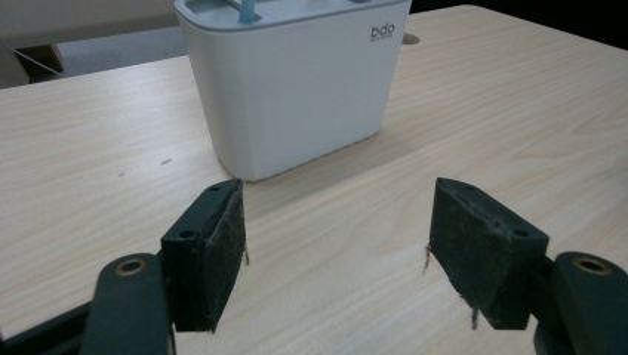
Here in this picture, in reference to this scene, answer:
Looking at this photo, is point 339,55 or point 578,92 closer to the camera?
point 339,55

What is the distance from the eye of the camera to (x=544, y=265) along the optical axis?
68 millimetres

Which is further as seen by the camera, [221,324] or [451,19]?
[451,19]

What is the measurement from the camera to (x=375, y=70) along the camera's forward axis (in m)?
0.230

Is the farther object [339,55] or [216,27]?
[339,55]

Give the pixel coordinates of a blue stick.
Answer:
(246, 8)

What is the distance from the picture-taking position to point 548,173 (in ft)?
0.842

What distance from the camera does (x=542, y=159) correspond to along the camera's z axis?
0.270m

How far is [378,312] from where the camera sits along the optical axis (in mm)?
168

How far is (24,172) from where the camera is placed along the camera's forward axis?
0.769ft

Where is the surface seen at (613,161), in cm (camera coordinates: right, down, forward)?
(25.5, -1.4, 27.1)

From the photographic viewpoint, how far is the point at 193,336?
0.156 meters

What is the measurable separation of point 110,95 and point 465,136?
355mm

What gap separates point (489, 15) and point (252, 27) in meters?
0.586

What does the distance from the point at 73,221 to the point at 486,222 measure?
0.233 metres

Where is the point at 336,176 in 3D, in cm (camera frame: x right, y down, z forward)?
(1.7, -0.1, 24.4)

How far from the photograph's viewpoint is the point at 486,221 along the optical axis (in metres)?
0.076

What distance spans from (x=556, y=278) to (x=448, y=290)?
12.7 cm
